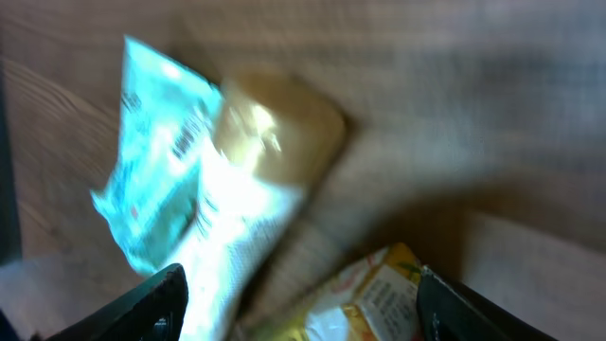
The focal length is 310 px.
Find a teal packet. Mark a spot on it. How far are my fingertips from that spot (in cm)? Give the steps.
Where the fingertips would meet: pixel (299, 281), depth ≈ 9.5 cm
Teal packet: pixel (144, 203), depth ≈ 17.5 cm
Ahead = object depth - fingertip depth = 17.5 - 9.5 = 8.0 cm
Right of the fingertips ≈ -8.9 cm
Down from the fingertips ≈ -1.5 cm
Total distance = √(ahead² + right² + down²) = √(8.0² + (-8.9)² + (-1.5)²) = 12.1 cm
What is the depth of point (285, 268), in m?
0.171
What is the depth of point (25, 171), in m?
0.357
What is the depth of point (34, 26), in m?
0.287
